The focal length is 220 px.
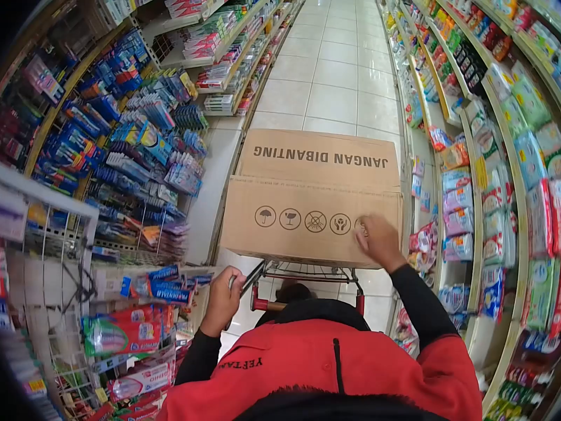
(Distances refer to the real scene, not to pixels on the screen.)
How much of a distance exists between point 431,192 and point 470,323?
987mm

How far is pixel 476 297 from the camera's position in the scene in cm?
47.8

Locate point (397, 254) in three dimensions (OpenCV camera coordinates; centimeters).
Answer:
(24.7, 9.6, 40.6)

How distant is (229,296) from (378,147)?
588mm

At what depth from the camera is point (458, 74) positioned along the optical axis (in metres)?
0.617

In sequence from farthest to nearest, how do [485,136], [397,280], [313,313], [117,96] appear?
[117,96]
[485,136]
[313,313]
[397,280]

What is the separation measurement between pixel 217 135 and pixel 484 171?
61.71 inches

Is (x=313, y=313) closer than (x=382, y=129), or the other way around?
(x=313, y=313)

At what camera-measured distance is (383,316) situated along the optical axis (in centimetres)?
118.4

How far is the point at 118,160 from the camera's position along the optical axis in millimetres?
670

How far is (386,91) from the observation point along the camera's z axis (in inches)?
66.86

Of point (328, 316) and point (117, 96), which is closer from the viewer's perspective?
point (328, 316)

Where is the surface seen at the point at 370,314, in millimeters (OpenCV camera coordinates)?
(594, 710, 1238)

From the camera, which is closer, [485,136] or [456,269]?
[485,136]

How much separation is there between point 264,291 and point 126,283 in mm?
899

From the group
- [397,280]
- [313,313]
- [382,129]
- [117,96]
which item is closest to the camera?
[397,280]

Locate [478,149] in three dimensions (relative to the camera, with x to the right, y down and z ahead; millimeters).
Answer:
(834, -261, 596)

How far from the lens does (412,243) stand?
1.058 metres

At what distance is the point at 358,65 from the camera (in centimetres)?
178.2

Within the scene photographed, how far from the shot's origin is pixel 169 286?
22.70 inches

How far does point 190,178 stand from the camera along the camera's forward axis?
117.0cm

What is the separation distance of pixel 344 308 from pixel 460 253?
0.667 metres

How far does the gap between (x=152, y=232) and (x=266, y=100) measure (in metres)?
1.458
